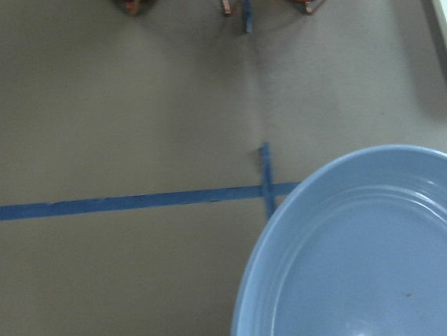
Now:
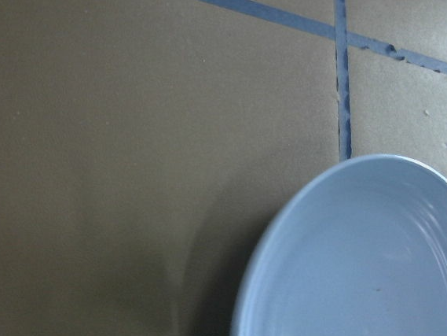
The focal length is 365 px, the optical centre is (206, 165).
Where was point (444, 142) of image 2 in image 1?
out of view
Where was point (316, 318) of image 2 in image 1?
out of view
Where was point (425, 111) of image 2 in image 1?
out of view
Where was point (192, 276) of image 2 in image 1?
out of view
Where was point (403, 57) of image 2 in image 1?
out of view
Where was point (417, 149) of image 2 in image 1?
out of view
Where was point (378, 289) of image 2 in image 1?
out of view
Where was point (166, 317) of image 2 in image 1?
out of view
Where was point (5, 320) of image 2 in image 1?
out of view
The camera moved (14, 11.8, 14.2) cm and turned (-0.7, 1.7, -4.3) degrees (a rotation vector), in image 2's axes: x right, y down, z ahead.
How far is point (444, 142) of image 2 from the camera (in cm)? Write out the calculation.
In image 1: out of view, so can't triangulate
Depth by eye ≈ 27.0 cm
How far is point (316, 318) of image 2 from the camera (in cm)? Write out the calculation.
In image 1: out of view, so can't triangulate
Depth by eye ≈ 20.1 cm
